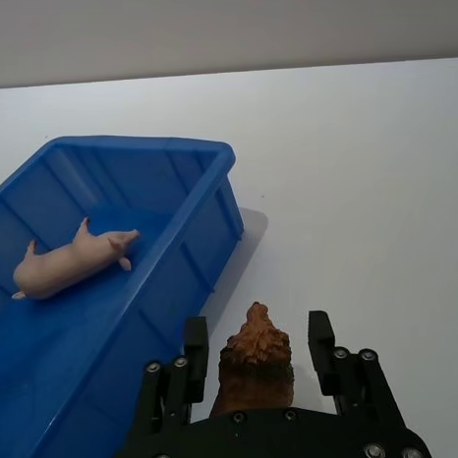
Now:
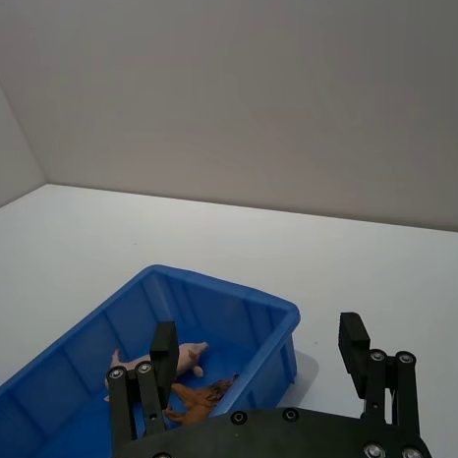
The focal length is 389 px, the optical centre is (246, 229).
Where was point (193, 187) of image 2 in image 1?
[106, 64]
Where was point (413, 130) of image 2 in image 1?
out of view
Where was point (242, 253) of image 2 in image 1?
[171, 124]
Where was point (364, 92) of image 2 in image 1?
out of view
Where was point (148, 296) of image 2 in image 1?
[59, 177]
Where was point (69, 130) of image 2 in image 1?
out of view
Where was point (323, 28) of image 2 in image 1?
out of view
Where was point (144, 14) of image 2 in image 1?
out of view
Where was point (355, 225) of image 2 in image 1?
[295, 73]
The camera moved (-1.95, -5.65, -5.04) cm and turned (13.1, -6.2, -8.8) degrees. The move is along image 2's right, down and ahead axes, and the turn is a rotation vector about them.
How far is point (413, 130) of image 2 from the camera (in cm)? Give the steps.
Match in image 1: out of view, so can't triangulate
Depth by eye ≈ 43.1 cm
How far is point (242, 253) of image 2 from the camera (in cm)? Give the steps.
Match in image 1: (171, 124)
Lens distortion: small
Without the rotation = (171, 124) rotated by (-13.1, 6.2, 8.8) degrees = (225, 209)
Disparity in y = 209 - 253 = -44 px
Pixels from centre = 209 - 229 = -20 px
Depth = (focal length · move down - pixels from centre · move ahead) / disparity = (389 · (-5.65) - (-20) · (-5.04)) / (-44) = (-2197.85 - 100.8) / (-44) = -2298.65 / (-44) = 52.2 cm
